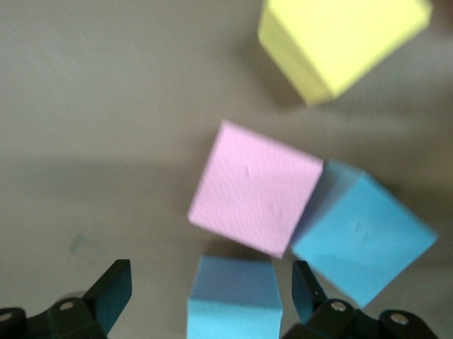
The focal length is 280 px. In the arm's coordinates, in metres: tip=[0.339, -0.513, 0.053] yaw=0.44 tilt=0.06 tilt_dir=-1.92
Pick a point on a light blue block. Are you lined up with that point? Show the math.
Light blue block: pixel (233, 299)
Spot straight below the gripper: (219, 238)
Gap right in the picture: about 0.013 m
Gap up in the picture: about -0.023 m
Picture right, in the arm's axes = (cos(yaw), sin(yaw)) = (cos(0.44), sin(0.44)) = (0.905, 0.426)
Picture up, in the arm's axes = (-sin(yaw), cos(yaw)) = (-0.426, 0.905)
Move = gap right * picture right + gap up * picture up = 0.013 * (0.905, 0.426) + (-0.023) * (-0.426, 0.905) = (0.022, -0.015) m
New position = tip + move = (0.339, -0.513) + (0.022, -0.015) = (0.361, -0.528) m
Distance to move = sqrt(0.022^2 + (-0.015)^2) = 0.027 m
Lined up (within 0.02 m)? 0.027 >= 0.02, so no
